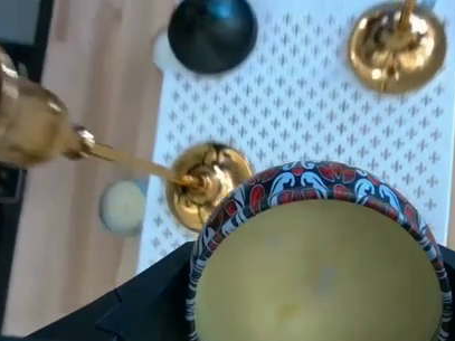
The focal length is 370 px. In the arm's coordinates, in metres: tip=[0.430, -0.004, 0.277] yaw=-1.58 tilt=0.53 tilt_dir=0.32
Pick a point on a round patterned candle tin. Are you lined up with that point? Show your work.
Round patterned candle tin: pixel (315, 292)
Spot straight below the gripper: (316, 264)
Offset right in the image ≈ 0.001 m
Offset up in the image ≈ -0.006 m
Image right, in the arm's axes = (cos(yaw), sin(yaw)) = (cos(-1.58), sin(-1.58)) = (-0.009, -1.000)
Image up, in the arm's axes = (-sin(yaw), cos(yaw)) = (1.000, -0.009)
Move = offset right · image right + offset up · image up = 0.001 · (-0.009, -1.000) + (-0.006) · (1.000, -0.009) = (-0.006, -0.001) m
Goal = tip + move = (0.430, -0.004) + (-0.006, -0.001) = (0.424, -0.005) m
Distance to move = √((-0.006)² + (-0.001)²) = 0.006 m
Lined up (within 0.02 m)? 0.006 < 0.02, so yes
